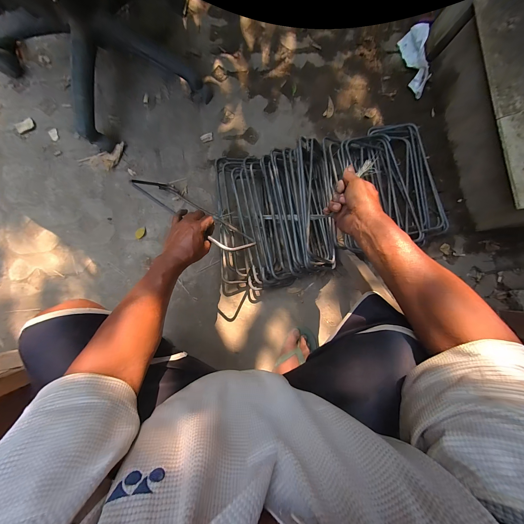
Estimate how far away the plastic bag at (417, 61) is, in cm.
74.9
